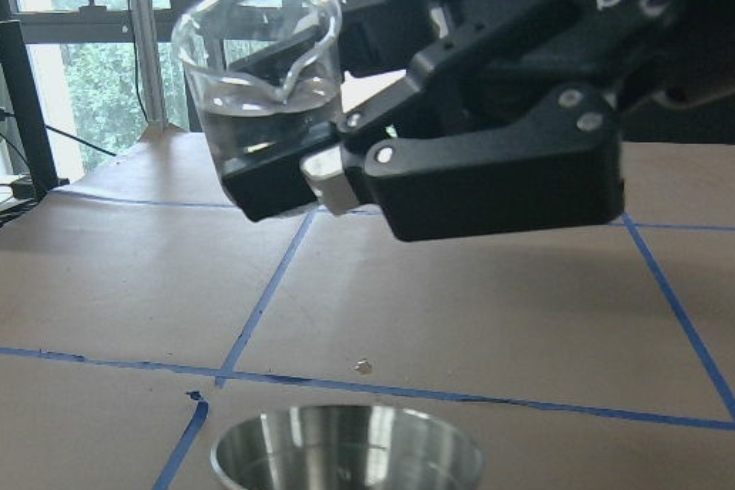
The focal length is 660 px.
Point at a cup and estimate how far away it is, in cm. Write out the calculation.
Location: (278, 90)
Endpoints: (191, 92), (336, 41)
Span in the image = √((336 - 191)² + (92 - 41)²) = 154 px
Real span ≈ 4.8 cm
Distance = focal length × real span / span in the image = 660 × 4.8 / 154 = 20.6 cm
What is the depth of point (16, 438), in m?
0.501
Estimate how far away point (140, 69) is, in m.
1.209
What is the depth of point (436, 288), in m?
0.692
